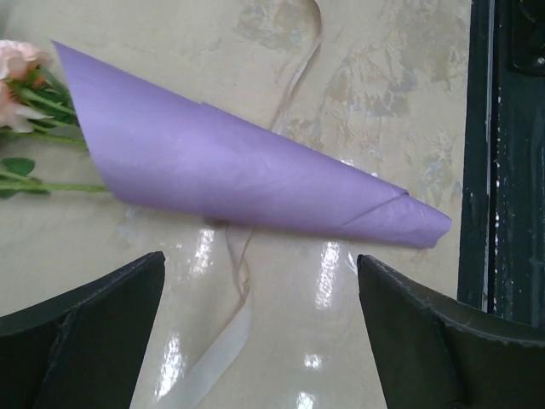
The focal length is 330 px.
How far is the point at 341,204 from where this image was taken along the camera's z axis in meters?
0.302

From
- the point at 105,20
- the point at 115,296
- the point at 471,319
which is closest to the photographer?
the point at 471,319

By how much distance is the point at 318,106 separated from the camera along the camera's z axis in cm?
37.8

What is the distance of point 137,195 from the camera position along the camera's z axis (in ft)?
0.880

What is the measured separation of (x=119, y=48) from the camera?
360 millimetres

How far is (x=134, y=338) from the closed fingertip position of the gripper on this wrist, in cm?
5.7

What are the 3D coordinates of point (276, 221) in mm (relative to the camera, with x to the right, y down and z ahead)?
(-2, 13, 301)

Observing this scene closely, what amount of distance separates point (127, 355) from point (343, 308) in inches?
9.93

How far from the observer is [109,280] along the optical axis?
10.7cm

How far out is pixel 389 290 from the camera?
0.107 m

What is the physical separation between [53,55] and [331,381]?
435 mm

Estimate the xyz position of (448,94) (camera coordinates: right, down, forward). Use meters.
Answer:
(0.212, -0.141, 0.410)

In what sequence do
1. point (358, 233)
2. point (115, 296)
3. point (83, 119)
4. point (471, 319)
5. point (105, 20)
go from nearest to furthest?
point (471, 319), point (115, 296), point (83, 119), point (358, 233), point (105, 20)

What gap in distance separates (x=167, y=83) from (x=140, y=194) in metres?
0.154

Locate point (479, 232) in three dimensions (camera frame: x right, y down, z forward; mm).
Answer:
(227, 28, 371)

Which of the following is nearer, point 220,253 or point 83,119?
point 83,119

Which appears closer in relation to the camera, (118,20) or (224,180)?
(224,180)

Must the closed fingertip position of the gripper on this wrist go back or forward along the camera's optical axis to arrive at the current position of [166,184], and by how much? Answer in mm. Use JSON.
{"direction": "forward", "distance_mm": 117}

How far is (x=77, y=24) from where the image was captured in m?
0.359

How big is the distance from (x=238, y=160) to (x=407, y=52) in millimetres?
287

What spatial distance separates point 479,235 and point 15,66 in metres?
0.478

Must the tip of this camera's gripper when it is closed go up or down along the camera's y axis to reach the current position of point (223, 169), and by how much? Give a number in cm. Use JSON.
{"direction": "up", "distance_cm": 5.5}

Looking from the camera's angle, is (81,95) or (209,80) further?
(209,80)

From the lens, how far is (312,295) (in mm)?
328

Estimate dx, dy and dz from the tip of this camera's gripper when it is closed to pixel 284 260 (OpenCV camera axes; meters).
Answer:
(0.015, 0.028, 0.183)

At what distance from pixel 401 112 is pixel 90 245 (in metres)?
0.365

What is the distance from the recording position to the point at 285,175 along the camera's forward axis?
284 mm
